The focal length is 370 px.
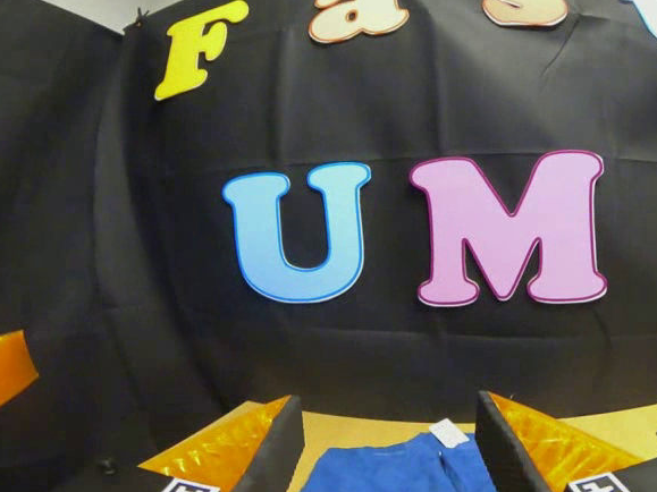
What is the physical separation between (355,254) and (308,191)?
0.181 meters

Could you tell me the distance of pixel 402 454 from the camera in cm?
58.2

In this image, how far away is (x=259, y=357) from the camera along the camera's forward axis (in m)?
0.845

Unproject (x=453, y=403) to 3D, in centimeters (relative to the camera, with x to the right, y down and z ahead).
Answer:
(25.8, 38.7, 68.1)

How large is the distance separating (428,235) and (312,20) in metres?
0.655

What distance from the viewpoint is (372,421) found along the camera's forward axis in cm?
75.5

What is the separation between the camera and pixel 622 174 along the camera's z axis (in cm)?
50.1

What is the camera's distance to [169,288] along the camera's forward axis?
0.895m

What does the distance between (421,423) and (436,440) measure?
10.5 cm

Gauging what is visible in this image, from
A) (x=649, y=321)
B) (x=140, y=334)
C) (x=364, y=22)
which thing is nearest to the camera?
(x=649, y=321)

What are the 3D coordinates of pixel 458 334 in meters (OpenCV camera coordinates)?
(0.251, 0.199, 0.655)

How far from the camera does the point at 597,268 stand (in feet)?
1.723

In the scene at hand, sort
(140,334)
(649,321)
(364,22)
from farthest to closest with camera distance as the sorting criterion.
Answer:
(140,334), (364,22), (649,321)

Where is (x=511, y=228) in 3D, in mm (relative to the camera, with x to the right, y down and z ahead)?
(326, -37, 592)

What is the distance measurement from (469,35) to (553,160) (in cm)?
35.6

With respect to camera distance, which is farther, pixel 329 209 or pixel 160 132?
pixel 160 132

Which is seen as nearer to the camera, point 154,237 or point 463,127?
point 463,127

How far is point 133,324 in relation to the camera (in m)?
0.802

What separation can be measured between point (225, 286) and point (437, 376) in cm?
53.3

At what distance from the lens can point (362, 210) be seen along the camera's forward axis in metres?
0.708

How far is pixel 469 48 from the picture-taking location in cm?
60.7

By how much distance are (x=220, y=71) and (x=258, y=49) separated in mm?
118
